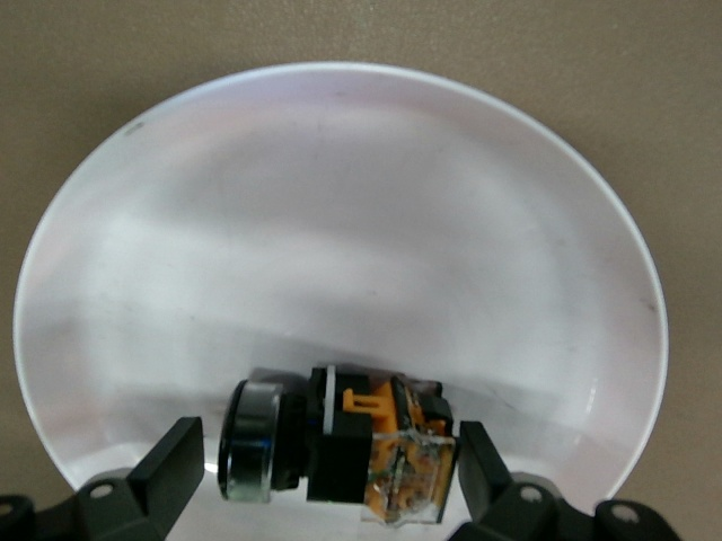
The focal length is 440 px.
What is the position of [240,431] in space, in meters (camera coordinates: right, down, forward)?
(-0.034, 0.044, 0.122)

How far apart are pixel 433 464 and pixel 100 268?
0.369 ft

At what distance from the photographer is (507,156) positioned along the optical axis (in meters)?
0.110

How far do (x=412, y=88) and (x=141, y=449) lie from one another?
0.485ft

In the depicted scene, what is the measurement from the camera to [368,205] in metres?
0.123

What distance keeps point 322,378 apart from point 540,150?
0.291 ft

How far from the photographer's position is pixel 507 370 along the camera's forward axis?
143 mm

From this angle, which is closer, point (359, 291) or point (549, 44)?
point (549, 44)

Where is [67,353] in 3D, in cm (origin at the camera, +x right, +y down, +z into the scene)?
(-9.1, 2.5, 13.3)

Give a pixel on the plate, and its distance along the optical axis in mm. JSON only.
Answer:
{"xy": [339, 202], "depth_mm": 123}

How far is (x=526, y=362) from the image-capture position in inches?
5.56

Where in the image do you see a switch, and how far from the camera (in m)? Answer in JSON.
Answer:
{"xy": [326, 467], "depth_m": 0.121}

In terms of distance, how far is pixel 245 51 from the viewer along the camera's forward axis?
11.2 centimetres

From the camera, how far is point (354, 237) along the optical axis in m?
0.127

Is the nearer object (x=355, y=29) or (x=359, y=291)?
(x=355, y=29)

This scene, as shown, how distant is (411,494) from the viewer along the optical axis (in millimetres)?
126

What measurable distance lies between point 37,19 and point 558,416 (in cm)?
18.9

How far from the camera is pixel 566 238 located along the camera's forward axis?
12.1 cm
